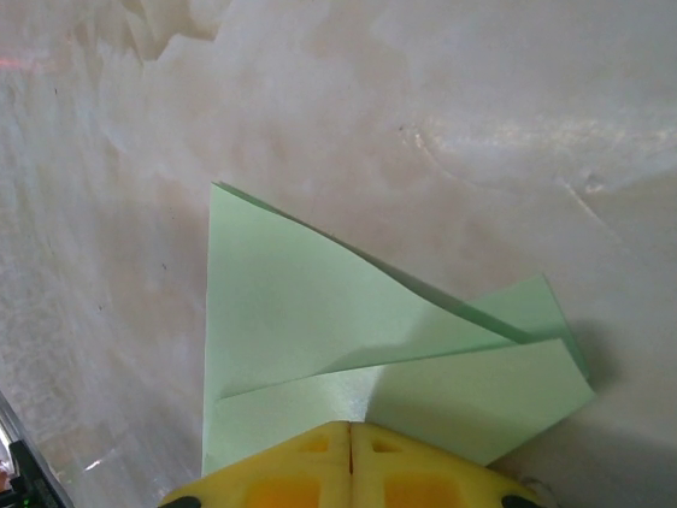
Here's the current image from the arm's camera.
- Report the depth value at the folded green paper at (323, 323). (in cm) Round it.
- The depth is 9 cm.
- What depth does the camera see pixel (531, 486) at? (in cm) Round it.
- Looks like 7 cm.
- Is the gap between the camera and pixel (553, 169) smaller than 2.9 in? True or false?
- True
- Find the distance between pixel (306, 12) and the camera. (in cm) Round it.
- 8 cm, roughly.
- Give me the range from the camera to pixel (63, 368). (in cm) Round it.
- Somewhere near 26 cm.
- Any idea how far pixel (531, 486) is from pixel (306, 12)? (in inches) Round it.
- I'd say 3 in.
